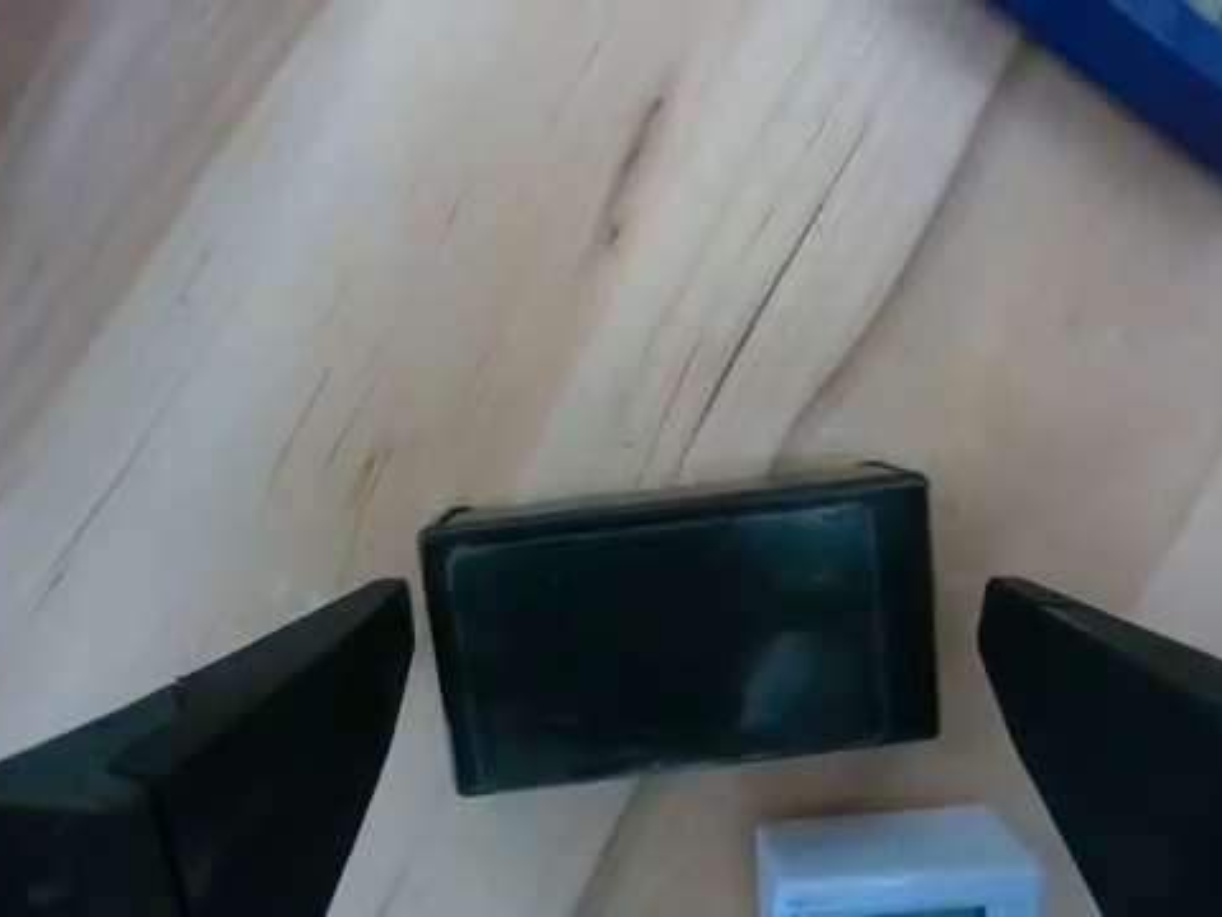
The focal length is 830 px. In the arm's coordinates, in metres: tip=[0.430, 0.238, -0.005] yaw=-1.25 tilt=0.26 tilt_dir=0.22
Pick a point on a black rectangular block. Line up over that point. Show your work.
Black rectangular block: at (678, 632)
Where the gripper would land: (702, 609)
Gap right in the image ≈ -0.004 m
Gap up in the image ≈ 0.001 m
Image right, in the arm's axes = (cos(yaw), sin(yaw)) = (cos(-1.25), sin(-1.25)) = (0.315, -0.949)
Image up, in the arm's axes = (-sin(yaw), cos(yaw)) = (0.949, 0.315)
Move = gap right · image right + gap up · image up = -0.004 · (0.315, -0.949) + 0.001 · (0.949, 0.315) = (0.000, 0.004) m
New position = tip + move = (0.430, 0.238) + (0.000, 0.004) = (0.430, 0.242) m
Length of the move = √(0.000² + 0.004²) = 0.004 m
Lined up already (within 0.02 m)? 0.004 < 0.02, so yes
